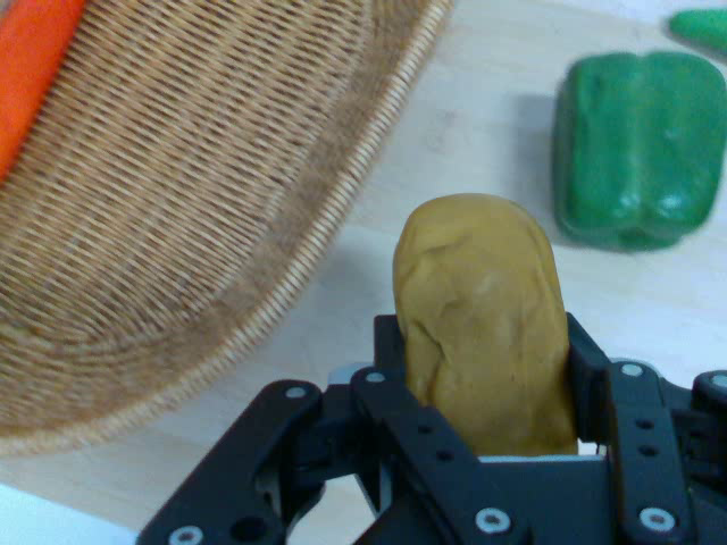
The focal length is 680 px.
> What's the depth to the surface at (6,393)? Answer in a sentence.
Relative to the camera, the surface at (6,393) sits at a depth of 30.0 cm.
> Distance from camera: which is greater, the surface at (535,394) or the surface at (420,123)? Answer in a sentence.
Given the surface at (535,394) and the surface at (420,123), the farther one from the lens is the surface at (420,123).
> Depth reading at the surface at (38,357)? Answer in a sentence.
The surface at (38,357) lies at roughly 31.7 cm from the camera.
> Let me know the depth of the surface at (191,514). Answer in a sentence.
The surface at (191,514) lies at roughly 10.2 cm from the camera.
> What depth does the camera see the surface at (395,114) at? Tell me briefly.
The scene depth at the surface at (395,114) is 26.9 cm.
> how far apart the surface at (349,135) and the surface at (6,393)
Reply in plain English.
Straight-line distance, the surface at (349,135) to the surface at (6,393): 19.2 cm.
